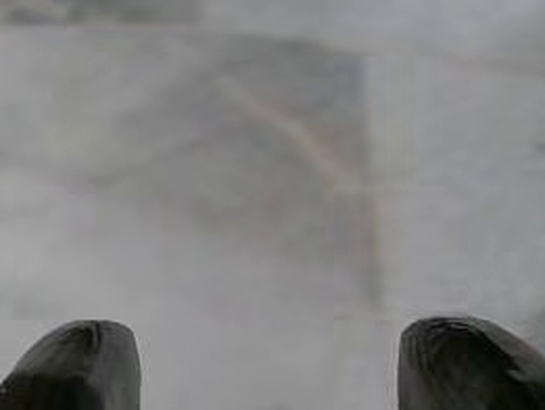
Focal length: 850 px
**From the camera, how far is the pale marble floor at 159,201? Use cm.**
That's 66.7 cm.

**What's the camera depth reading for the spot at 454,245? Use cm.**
Approximately 65.8 cm.

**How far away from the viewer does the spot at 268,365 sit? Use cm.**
The camera is 64.0 cm from the spot at 268,365.

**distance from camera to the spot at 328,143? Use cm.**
67.7 cm or so.

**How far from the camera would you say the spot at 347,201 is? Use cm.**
66.7 cm from the camera.

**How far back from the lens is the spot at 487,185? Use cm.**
That's 66.8 cm.

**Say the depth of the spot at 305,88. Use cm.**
Roughly 68.8 cm.

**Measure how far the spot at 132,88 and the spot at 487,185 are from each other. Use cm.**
Around 29.1 cm, point to point.

